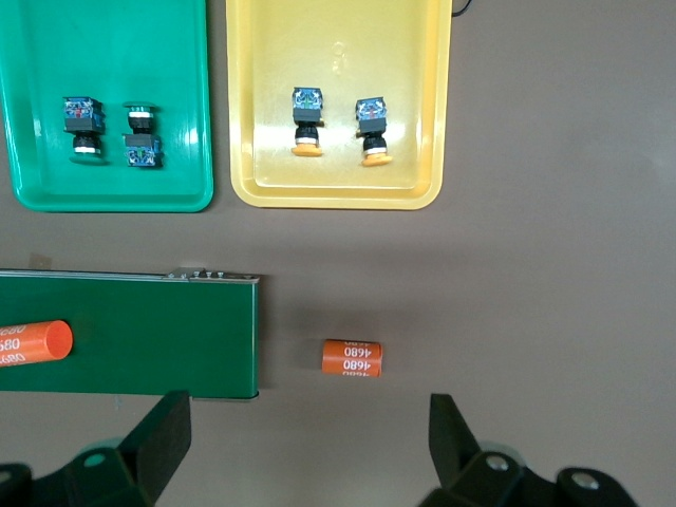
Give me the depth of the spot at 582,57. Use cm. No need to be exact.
Approximately 51cm
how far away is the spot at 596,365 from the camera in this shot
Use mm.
Approximately 587mm
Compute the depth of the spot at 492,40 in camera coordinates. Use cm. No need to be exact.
Approximately 51cm
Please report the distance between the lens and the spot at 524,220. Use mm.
Approximately 549mm
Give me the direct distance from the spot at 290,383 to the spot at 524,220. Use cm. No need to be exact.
Approximately 40cm
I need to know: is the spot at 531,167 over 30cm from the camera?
Yes
